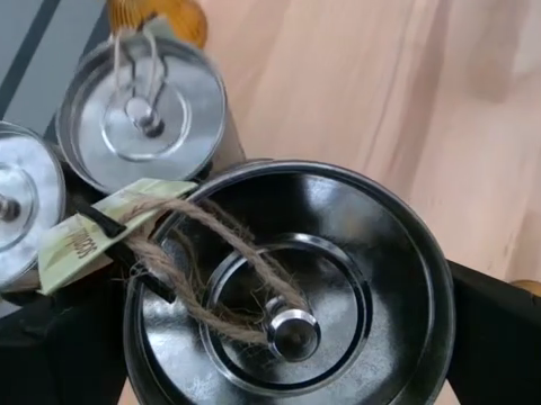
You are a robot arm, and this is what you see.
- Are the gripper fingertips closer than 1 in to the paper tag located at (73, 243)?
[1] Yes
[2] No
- 2
